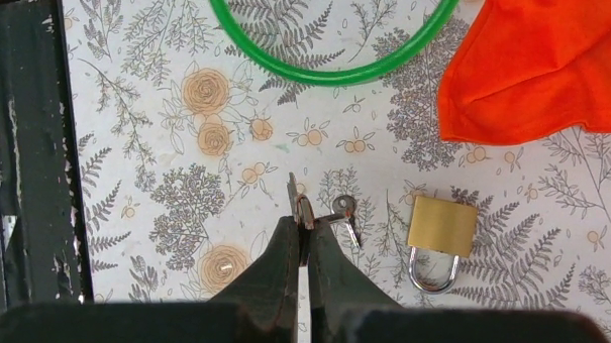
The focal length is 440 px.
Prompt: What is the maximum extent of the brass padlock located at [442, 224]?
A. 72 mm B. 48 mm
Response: A

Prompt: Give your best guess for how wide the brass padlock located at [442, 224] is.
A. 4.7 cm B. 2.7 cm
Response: A

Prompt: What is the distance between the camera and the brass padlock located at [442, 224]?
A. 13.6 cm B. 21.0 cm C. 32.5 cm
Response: C

